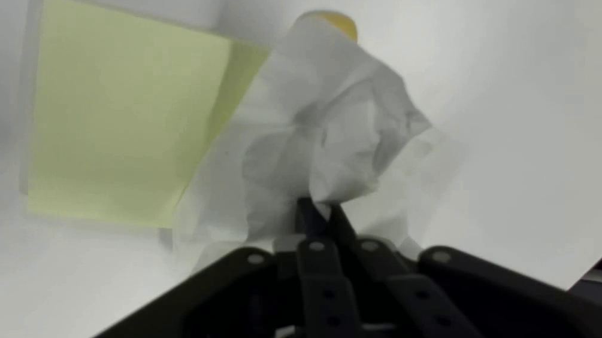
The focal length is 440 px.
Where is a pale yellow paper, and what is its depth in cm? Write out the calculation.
Location: (144, 78)
Opposite edges: (111, 220), (157, 21)
Span in pixels = √((157 - 111)² + (220 - 21)²) = 204 px
True span ≈ 7.7 cm
Distance from the camera = focal length × true span / span in pixels = 440 × 7.7 / 204 = 16.6 cm
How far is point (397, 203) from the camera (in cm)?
16.0
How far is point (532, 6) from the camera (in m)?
0.18
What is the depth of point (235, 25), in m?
0.16
